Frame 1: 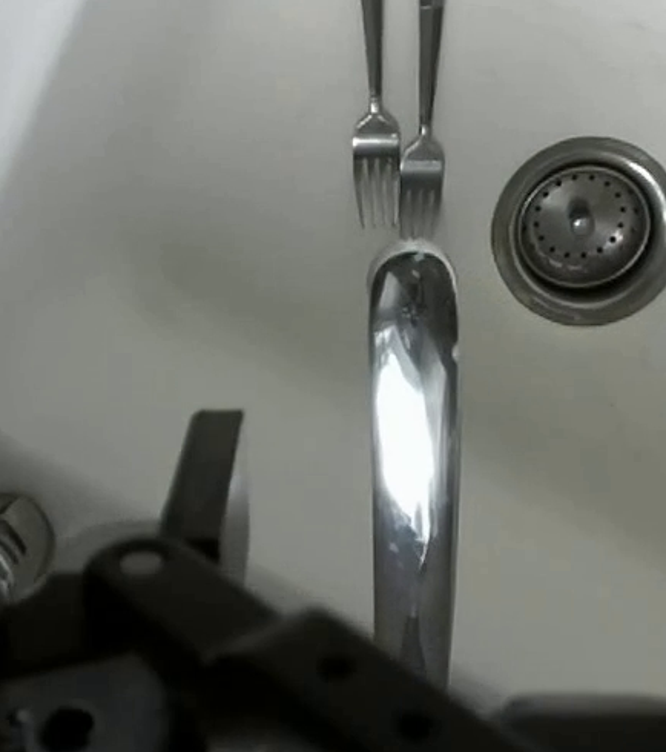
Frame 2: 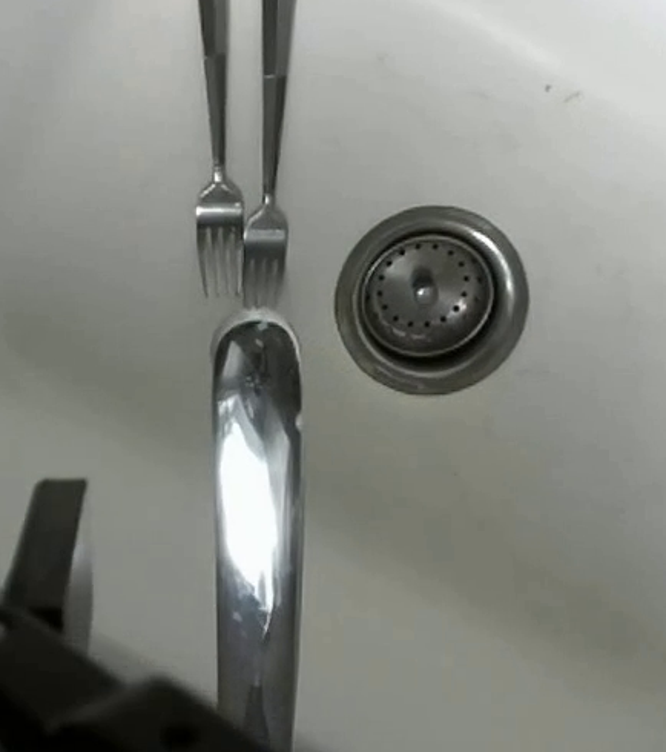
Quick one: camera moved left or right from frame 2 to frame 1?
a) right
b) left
b)
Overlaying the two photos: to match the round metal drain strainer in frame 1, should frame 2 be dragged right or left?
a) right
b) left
a)
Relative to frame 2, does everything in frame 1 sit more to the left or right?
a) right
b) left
a)
